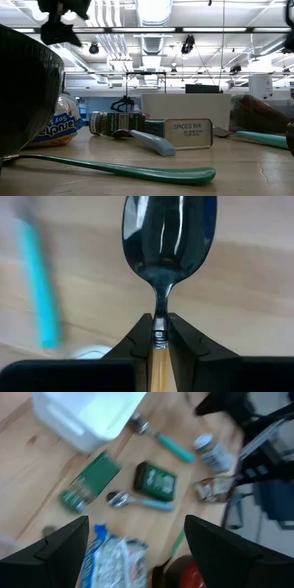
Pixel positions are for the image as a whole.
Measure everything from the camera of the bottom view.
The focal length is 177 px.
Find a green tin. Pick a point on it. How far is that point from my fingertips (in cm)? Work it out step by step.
Where the fingertips would meet: at (137, 522), depth ≈ 11.0 cm
Green tin: at (156, 480), depth ≈ 33.8 cm
Ahead = object depth - fingertip depth = 33.8 - 11.0 = 22.8 cm
Right of the fingertips ≈ 5.7 cm
Down from the fingertips ≈ -4.0 cm
Distance = √(ahead² + right² + down²) = √(22.8² + 5.7² + (-4.0)²) = 23.8 cm
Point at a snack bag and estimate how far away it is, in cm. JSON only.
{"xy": [115, 560], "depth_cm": 24.5}
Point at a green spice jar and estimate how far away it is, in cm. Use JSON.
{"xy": [88, 484], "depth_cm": 25.9}
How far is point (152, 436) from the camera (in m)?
0.395
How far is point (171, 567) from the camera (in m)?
0.314
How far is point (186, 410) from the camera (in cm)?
47.2
